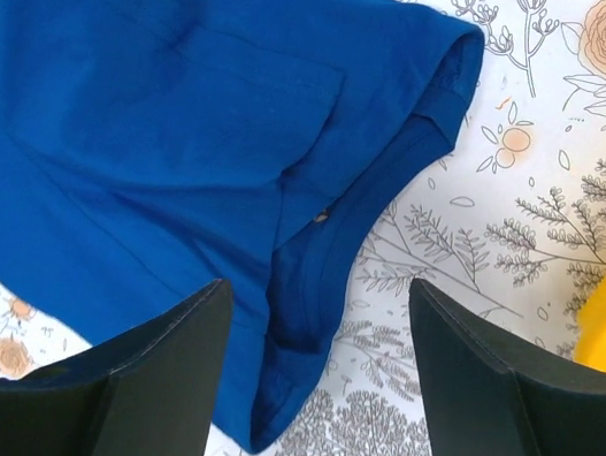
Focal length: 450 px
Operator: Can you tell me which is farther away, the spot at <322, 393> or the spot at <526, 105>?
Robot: spot at <322, 393>
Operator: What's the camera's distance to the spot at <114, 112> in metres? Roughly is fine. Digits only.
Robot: 0.24
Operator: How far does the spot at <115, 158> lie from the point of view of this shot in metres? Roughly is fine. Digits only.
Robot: 0.24
